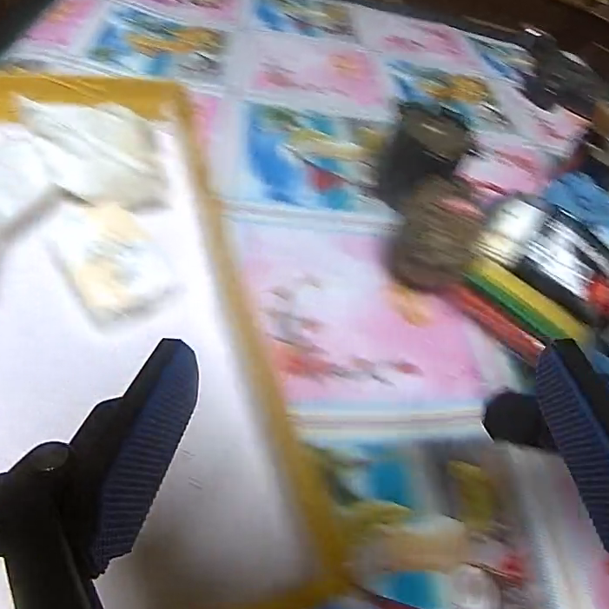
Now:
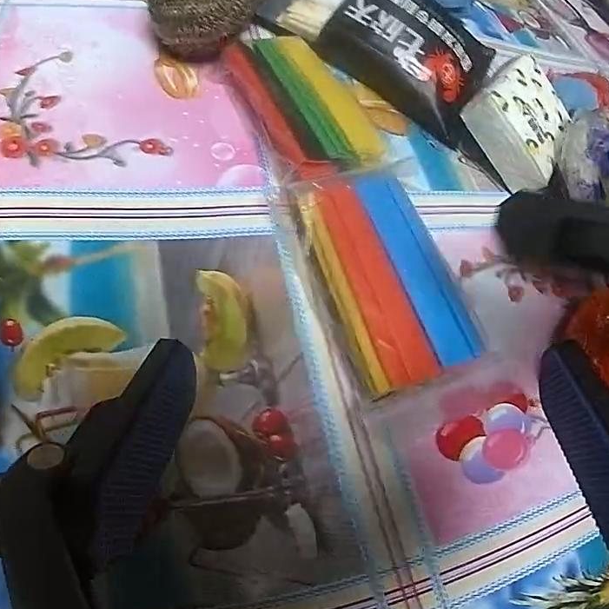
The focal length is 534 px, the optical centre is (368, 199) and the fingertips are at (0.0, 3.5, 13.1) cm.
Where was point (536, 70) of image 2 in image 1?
out of view
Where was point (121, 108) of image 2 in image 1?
[374, 333]
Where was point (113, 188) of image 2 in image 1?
[385, 403]
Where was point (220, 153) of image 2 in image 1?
[458, 373]
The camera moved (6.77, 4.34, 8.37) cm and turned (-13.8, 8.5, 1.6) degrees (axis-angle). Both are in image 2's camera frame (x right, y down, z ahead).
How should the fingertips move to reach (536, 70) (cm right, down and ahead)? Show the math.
Same point in image 1: out of view, so can't triangulate
Estimated depth ≈ 29.0 cm
Right of the camera ≈ 9.6 cm
Down from the camera ≈ -7.4 cm
From the fingertips = (right, down, depth) - fingertips = (9.6, -7.4, 29.0) - (0.0, 3.5, 13.1) = (9.6, -10.9, 15.9) cm
Would closing now pinch that exact spot? no
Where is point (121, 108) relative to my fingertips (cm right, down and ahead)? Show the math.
Same point in image 1: (374, 333)
Lens distortion: too large to triangulate
Estimated depth ≈ 21.1 cm
Right of the camera ≈ -10.7 cm
Down from the camera ≈ -4.0 cm
From the fingertips = (right, down, depth) - fingertips = (-10.7, -4.0, 21.1) - (0.0, 3.5, 13.1) = (-10.7, -7.5, 8.0) cm
Would closing now pinch that exact spot? no
